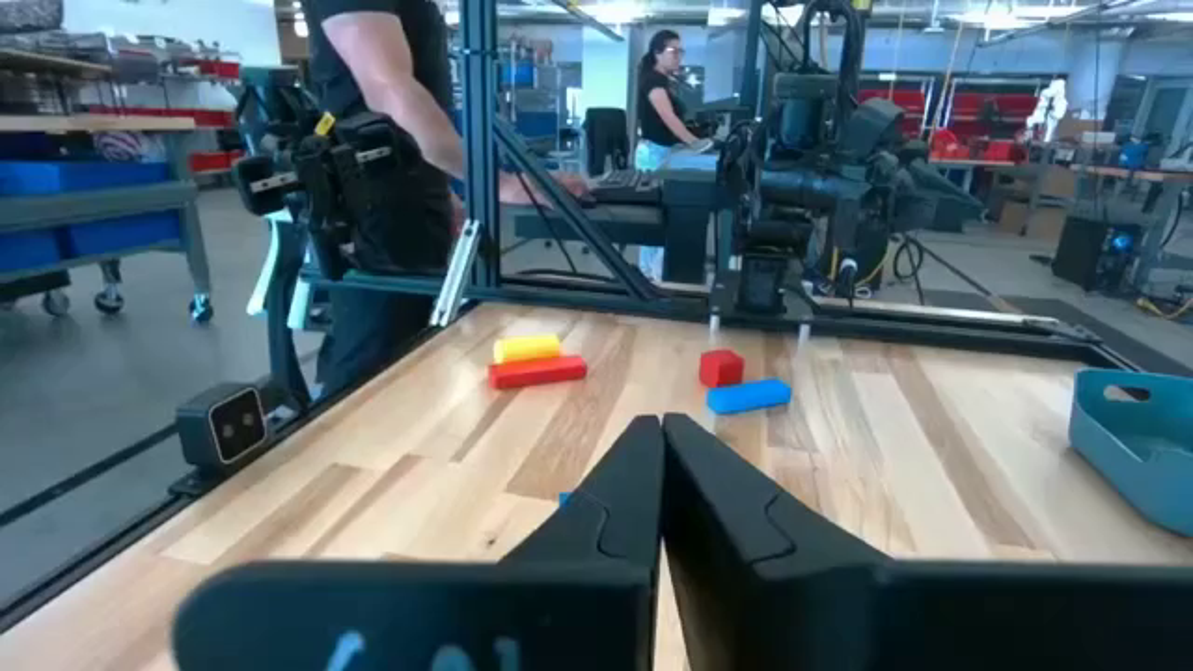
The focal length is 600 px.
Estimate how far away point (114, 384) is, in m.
2.23
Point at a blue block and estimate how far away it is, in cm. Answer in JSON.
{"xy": [748, 397], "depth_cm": 53.4}
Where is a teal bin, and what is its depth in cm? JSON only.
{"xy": [1132, 407], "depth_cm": 50.2}
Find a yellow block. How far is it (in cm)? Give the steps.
Position in the image: (524, 347)
Edge pixels: (495, 351), (560, 345)
Size in pixels = √((560 - 495)² + (351 - 345)²) = 65 px
True size ≈ 6.5 cm
Distance = focal length × true size / size in pixels = 600 × 6.5 / 65 = 60.0 cm
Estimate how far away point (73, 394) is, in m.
2.15
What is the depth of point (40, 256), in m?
2.23
